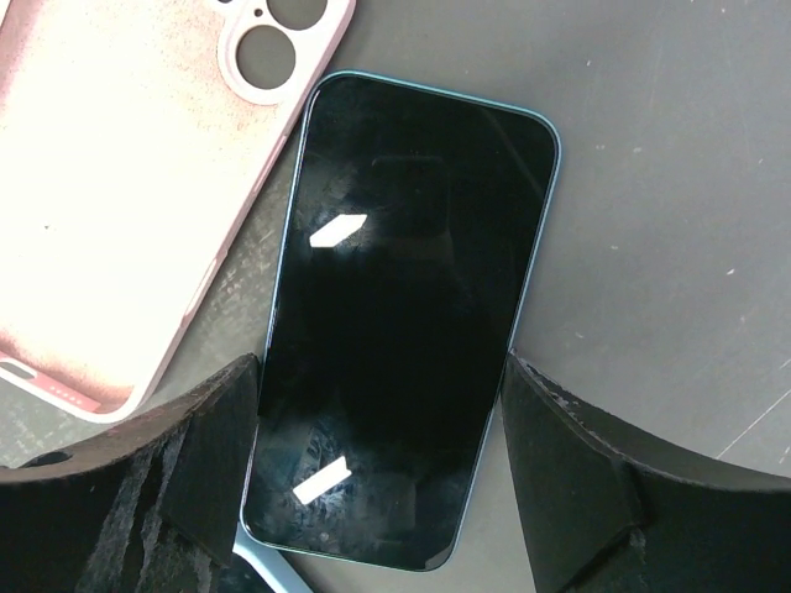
Q1. Need depth of the pink rubbery phone case seen at (141, 145) from the camera. Use centimeters.
A1. 13.5 cm.

Q2. Is the pink rubbery phone case seen at (141, 145) left or right of the gripper, and by how much? Use centimeters.
A2. Left: 6.8 cm.

